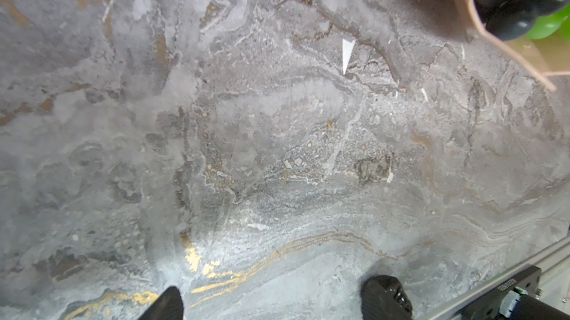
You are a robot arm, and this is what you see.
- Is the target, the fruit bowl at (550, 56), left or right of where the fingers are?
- Right
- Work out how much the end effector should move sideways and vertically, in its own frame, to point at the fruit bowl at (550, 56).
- 18.4 centimeters right; 7.5 centimeters up
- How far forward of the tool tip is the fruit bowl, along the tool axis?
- 10.5 centimeters
